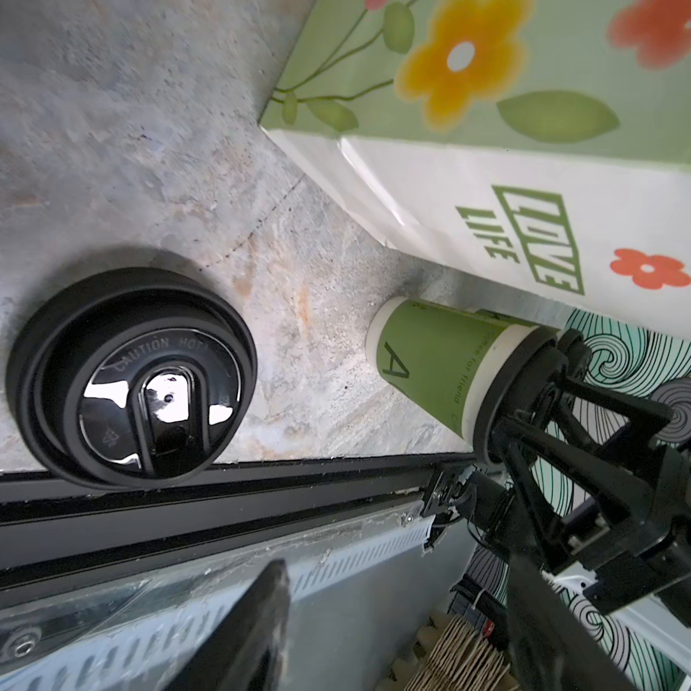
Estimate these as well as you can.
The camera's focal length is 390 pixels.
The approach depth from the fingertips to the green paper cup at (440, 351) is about 16.1 cm.
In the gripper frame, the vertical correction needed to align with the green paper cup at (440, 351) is 2.4 cm down.
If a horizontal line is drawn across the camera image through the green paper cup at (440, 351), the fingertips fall below it.
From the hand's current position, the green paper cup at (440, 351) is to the right.
